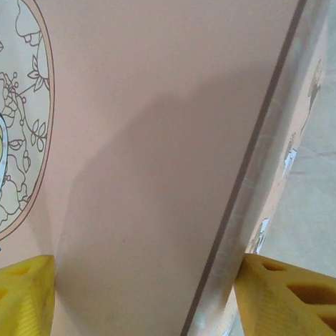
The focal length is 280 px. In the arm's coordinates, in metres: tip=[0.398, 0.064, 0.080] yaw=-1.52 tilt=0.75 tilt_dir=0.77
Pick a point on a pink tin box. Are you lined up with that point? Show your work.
Pink tin box: at (152, 122)
Where the gripper would land if lowered straight down: (146, 271)
Gap right in the picture ≈ 0.011 m
Gap up in the picture ≈ 0.045 m
Picture right, in the arm's axes = (cos(yaw), sin(yaw)) = (cos(-1.52), sin(-1.52)) = (0.051, -0.999)
Picture up, in the arm's axes = (-sin(yaw), cos(yaw)) = (0.999, 0.051)
Move = gap right × picture right + gap up × picture up = 0.011 × (0.051, -0.999) + 0.045 × (0.999, 0.051) = (0.046, -0.009) m
Target = tip + move = (0.398, 0.064) + (0.046, -0.009) = (0.444, 0.055) m
Distance to move = √(0.046² + (-0.009)²) = 0.047 m
Lined up (within 0.02 m)? 0.047 ≥ 0.02, so no
